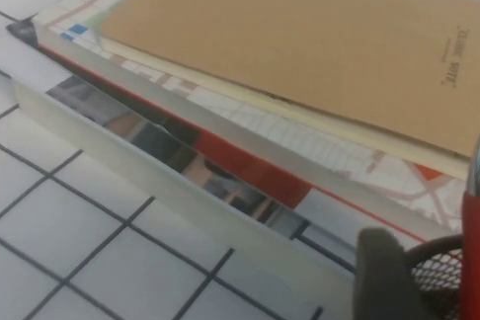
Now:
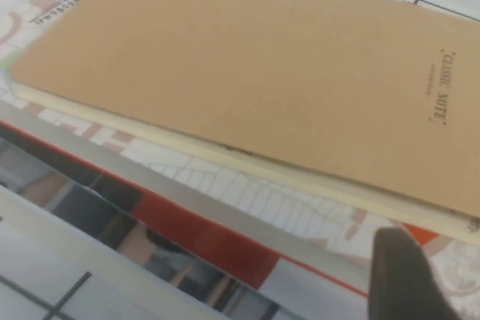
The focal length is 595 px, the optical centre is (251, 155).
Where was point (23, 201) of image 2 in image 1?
[107, 133]
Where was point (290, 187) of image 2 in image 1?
[323, 131]
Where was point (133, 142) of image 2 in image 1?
[197, 90]
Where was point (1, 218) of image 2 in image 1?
[82, 150]
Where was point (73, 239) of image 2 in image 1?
[146, 165]
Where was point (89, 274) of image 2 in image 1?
[153, 197]
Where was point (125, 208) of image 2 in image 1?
[188, 143]
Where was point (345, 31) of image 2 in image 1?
[375, 7]
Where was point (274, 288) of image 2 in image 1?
[306, 209]
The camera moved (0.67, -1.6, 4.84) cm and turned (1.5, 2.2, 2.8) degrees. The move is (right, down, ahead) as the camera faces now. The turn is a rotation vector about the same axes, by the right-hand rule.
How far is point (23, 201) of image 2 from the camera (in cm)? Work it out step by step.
Same point in image 1: (107, 133)
Lens distortion: small
Corrected for the turn = (107, 133) rotated by (-1.5, -2.2, -2.8) degrees = (82, 156)
Shift in x = 82 - 23 = 59 px
Pixels from centre = 82 - 251 = -169 px
Depth = (focal length · move right - pixels from centre · move ahead) / shift = (595 · 0.67 - (-169) · 4.84) / 59 = (398.65 - (-817.96)) / 59 = 1216.61 / 59 = 20.6 cm
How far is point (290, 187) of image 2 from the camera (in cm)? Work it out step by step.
Same point in image 1: (323, 131)
Lens distortion: small
Corrected for the turn = (323, 131) rotated by (-1.5, -2.2, -2.8) degrees = (299, 144)
Shift in y = 144 - 187 = -43 px
Pixels from centre = 144 - 155 = -11 px
Depth = (focal length · move down - pixels from centre · move ahead) / shift = (595 · (-1.6) - (-11) · 4.84) / (-43) = (-952 - (-53.24)) / (-43) = -898.76 / (-43) = 20.9 cm
